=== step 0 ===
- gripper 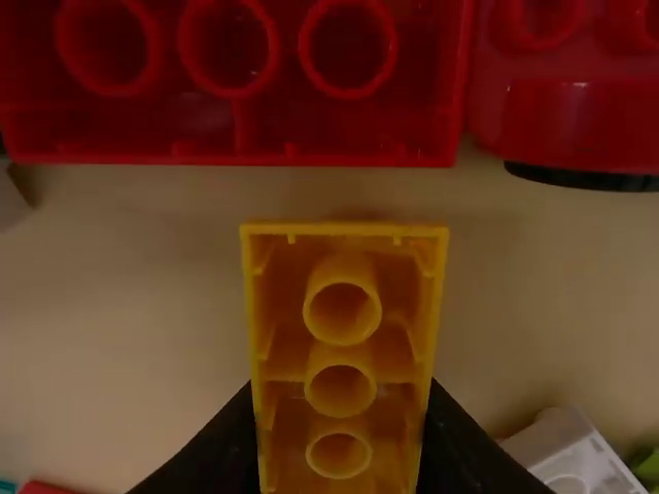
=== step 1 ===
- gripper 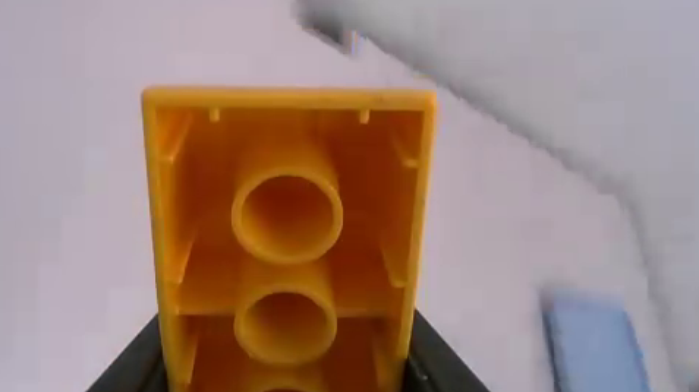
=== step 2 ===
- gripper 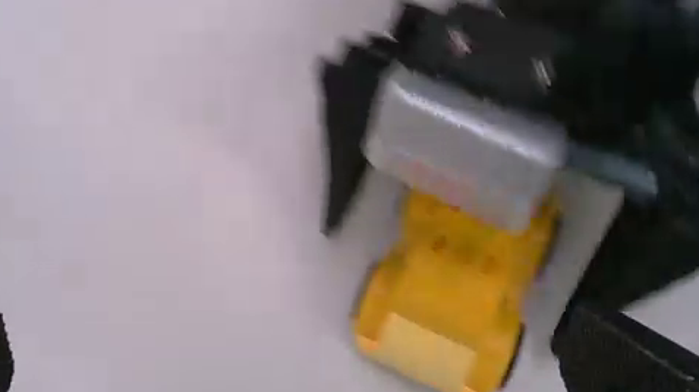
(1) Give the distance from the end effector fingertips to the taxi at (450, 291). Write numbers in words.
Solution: fourteen centimetres
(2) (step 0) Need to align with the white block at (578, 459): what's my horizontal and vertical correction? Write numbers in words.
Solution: right: six centimetres; down: two centimetres
